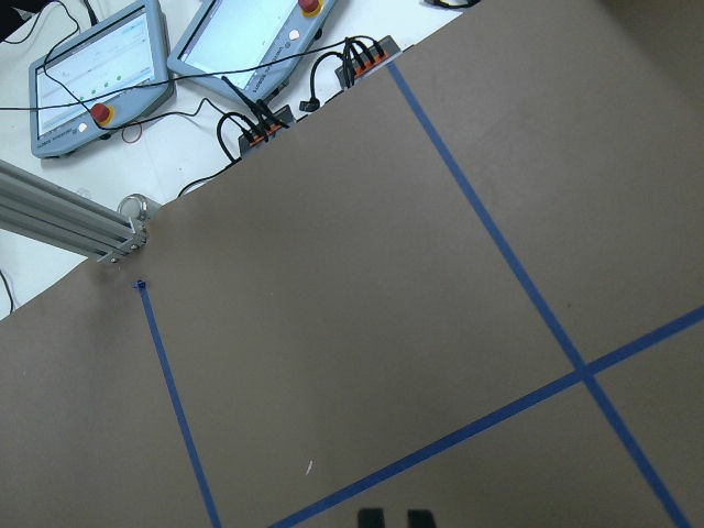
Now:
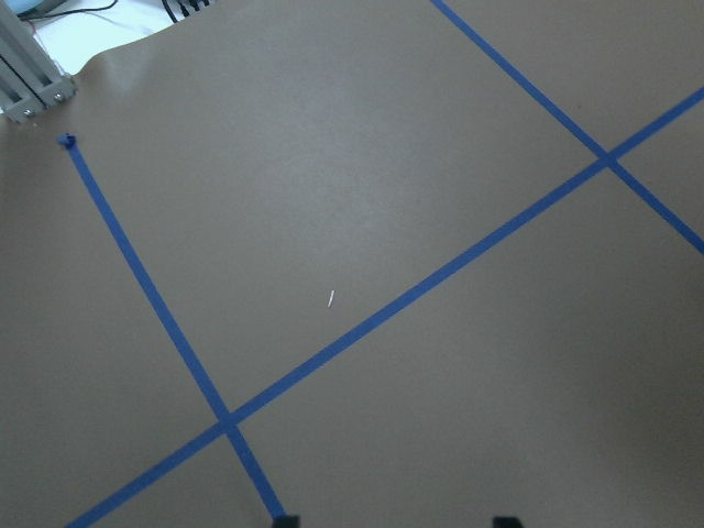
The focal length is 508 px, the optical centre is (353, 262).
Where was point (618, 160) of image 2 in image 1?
[595, 375]
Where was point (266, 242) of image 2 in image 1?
[269, 404]
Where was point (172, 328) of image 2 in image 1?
[196, 466]
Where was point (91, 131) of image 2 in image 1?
[156, 276]
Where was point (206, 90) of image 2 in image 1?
[240, 246]
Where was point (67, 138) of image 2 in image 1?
[138, 284]
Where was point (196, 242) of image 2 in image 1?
[219, 394]
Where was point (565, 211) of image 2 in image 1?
[528, 424]
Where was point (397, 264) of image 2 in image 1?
[367, 447]
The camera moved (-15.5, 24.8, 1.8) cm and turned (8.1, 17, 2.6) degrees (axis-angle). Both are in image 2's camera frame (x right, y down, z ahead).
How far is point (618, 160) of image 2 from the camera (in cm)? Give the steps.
In image 1: (595, 375)
Lens distortion: small
Corrected for the turn = (595, 375) rotated by (-8.1, -17, -2.6) degrees = (440, 432)
Disparity in y = 432 - 160 = 272 px
Pixels from centre = 432 - 262 = 170 px
Depth = (focal length * move down - pixels from centre * move ahead) / disparity = (508 * 24.8 - 170 * 1.8) / 272 = (12598.4 - 306) / 272 = 12292.4 / 272 = 45.2 cm
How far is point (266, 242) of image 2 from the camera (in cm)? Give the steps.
In image 1: (269, 404)
Lens distortion: small
Corrected for the turn = (269, 404) rotated by (-8.1, -17, -2.6) degrees = (101, 513)
Disparity in y = 513 - 242 = 271 px
Pixels from centre = 513 - 262 = 251 px
Depth = (focal length * move down - pixels from centre * move ahead) / disparity = (508 * 24.8 - 251 * 1.8) / 271 = (12598.4 - 451.8) / 271 = 12146.6 / 271 = 44.8 cm
